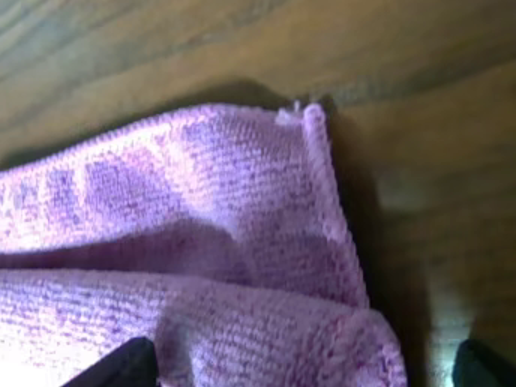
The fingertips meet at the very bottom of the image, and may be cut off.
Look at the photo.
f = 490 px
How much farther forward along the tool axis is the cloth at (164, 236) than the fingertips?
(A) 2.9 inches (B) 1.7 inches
B
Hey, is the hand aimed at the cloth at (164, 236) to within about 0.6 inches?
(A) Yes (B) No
B
